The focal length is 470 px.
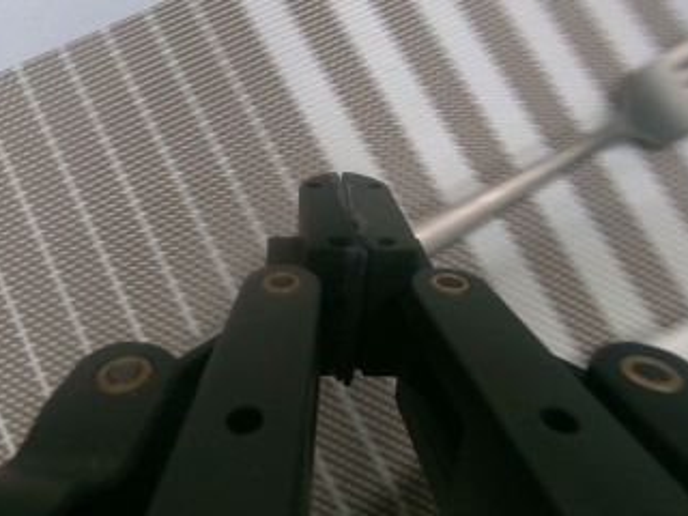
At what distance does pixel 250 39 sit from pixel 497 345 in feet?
0.343

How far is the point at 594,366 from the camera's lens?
6.7cm

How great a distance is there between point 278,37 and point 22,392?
11.2cm

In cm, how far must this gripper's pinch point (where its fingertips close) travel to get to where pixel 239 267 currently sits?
2.5

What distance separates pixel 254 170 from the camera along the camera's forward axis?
120 mm

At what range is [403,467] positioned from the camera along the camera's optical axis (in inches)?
4.45

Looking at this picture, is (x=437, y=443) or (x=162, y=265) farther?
(x=162, y=265)

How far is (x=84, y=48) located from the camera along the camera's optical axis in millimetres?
120

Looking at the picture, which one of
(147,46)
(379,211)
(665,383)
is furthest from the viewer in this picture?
(147,46)

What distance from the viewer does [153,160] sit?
0.117 metres

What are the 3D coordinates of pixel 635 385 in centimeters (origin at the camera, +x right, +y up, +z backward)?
(3.8, -1.7, -6.4)

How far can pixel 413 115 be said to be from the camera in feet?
0.422

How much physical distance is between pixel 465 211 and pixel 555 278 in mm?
29

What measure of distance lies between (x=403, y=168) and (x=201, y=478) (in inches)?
3.82

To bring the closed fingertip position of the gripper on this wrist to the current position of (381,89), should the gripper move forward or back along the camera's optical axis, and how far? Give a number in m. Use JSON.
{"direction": "forward", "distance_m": 0.021}

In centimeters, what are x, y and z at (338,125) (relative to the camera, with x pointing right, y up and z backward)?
(-0.2, 3.5, -12.5)

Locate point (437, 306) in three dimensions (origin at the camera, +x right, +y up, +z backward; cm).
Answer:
(1.5, -0.8, -7.5)

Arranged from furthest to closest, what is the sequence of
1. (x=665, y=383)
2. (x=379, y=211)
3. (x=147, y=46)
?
(x=147, y=46)
(x=379, y=211)
(x=665, y=383)

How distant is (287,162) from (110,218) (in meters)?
0.047

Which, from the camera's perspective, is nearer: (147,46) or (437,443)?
(437,443)

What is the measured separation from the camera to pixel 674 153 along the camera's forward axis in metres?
0.136

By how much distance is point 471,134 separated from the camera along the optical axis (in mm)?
130

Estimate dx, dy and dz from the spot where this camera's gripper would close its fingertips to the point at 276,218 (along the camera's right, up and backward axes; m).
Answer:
(-0.014, 0.006, -0.011)

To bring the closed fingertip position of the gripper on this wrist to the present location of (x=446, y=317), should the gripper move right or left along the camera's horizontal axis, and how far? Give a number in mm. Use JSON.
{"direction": "right", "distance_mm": 19}

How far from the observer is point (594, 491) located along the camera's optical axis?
0.154 ft

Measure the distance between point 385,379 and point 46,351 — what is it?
0.272 feet

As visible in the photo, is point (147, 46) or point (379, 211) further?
point (147, 46)
